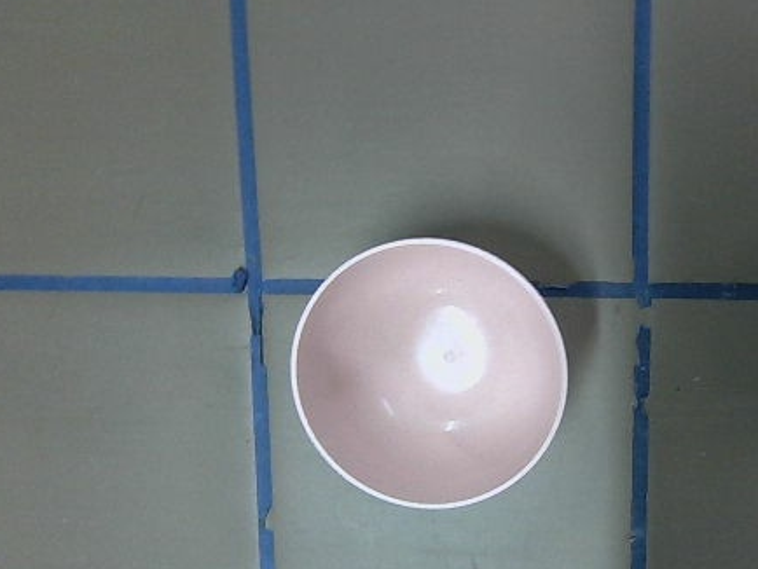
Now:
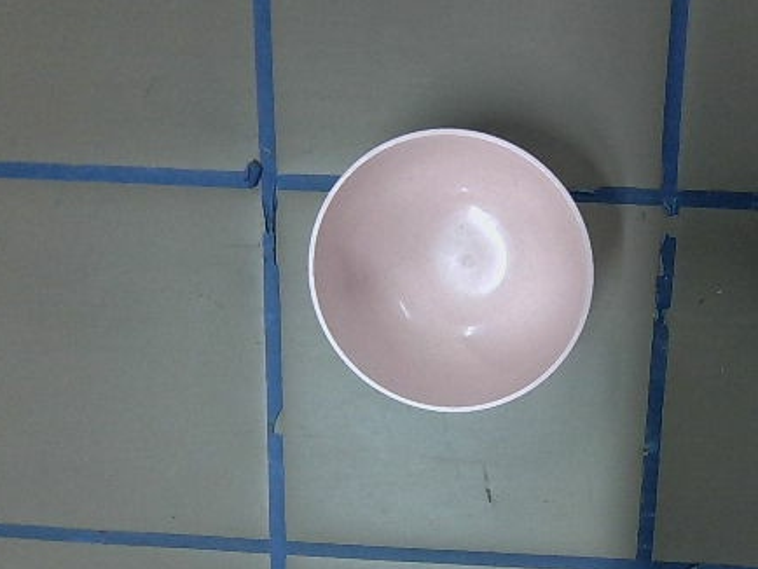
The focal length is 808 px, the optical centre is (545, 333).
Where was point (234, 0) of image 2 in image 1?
[219, 118]
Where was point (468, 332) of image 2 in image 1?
[450, 427]
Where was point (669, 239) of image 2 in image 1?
[644, 330]
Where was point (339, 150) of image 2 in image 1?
[322, 256]
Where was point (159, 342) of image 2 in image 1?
[152, 444]
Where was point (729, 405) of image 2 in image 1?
[712, 491]
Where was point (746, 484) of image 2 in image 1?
[733, 568]
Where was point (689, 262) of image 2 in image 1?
[665, 352]
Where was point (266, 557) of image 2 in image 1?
out of view
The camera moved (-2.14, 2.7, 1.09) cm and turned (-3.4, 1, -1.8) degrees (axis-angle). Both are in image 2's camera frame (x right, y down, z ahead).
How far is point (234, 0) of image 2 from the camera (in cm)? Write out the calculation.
Match in image 1: (219, 118)
Lens distortion: small
Corrected for the turn = (219, 118) rotated by (3.4, -1, 1.8) degrees = (204, 53)
Shift in y = 53 - 0 = 53 px
Pixels from centre = 53 - 333 = -280 px
Depth = (focal length * move down - pixels from centre * move ahead) / shift = (808 * 2.7 - (-280) * 1.09) / 53 = (2181.6 - (-305.2)) / 53 = 2486.8 / 53 = 46.9 cm
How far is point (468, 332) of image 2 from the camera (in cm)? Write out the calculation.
Match in image 1: (450, 427)
Lens distortion: small
Corrected for the turn = (450, 427) rotated by (3.4, -1, 1.8) degrees = (434, 376)
Shift in y = 376 - 332 = 44 px
Pixels from centre = 376 - 333 = 43 px
Depth = (focal length * move down - pixels from centre * move ahead) / shift = (808 * 2.7 - 43 * 1.09) / 44 = (2181.6 - 46.87) / 44 = 2134.73 / 44 = 48.5 cm
